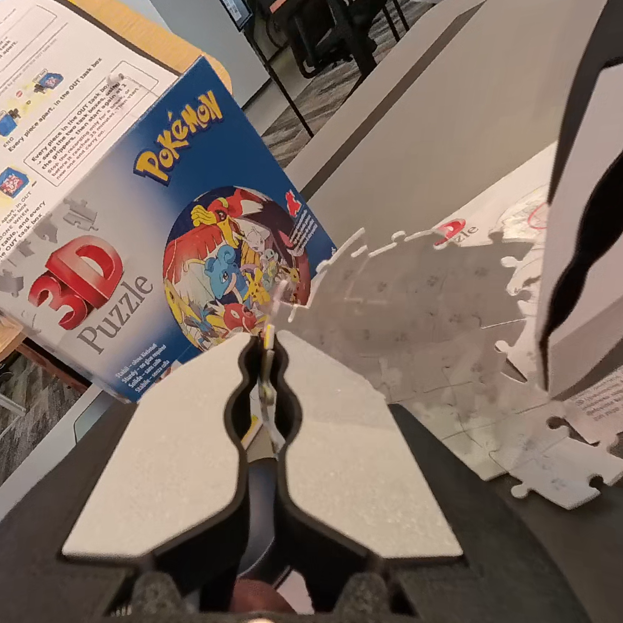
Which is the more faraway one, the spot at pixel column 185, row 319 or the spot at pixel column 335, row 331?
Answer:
The spot at pixel column 185, row 319
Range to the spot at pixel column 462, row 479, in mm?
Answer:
Approximately 75 millimeters
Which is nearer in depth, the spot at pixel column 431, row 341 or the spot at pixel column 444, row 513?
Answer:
The spot at pixel column 444, row 513
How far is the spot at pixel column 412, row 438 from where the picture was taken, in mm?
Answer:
Approximately 84 millimeters
